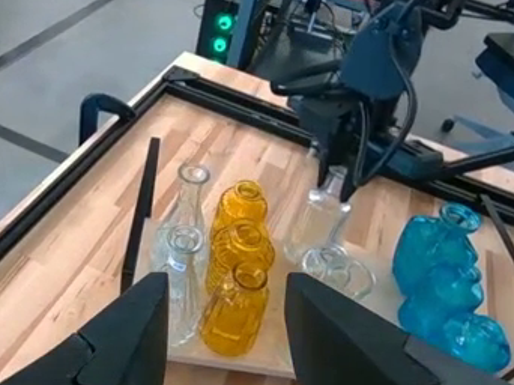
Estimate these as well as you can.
Q: In the left-right direction, how far is the yellow vase seen at (235,312) from the fingers? Tell me briefly.
A: About 0.035m to the right, I think.
Q: So how far away from us is the yellow vase seen at (235,312) in this picture? Tell me briefly.
A: Approximately 0.499m.
